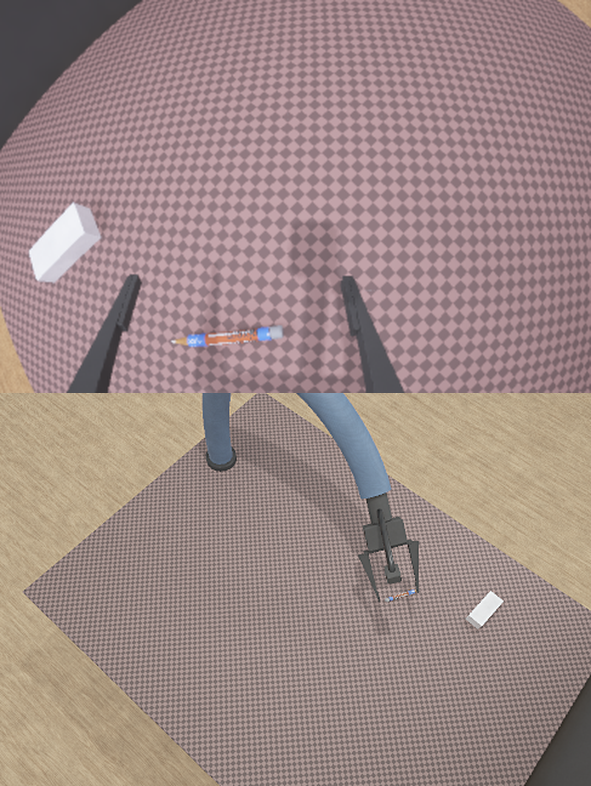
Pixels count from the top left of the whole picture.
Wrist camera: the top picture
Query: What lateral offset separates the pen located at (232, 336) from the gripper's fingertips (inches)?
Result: 0.6 left
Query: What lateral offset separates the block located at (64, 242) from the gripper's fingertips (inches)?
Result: 7.8 left
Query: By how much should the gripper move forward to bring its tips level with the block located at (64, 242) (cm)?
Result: 11.4
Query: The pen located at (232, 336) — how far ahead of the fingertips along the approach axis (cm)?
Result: 3.7
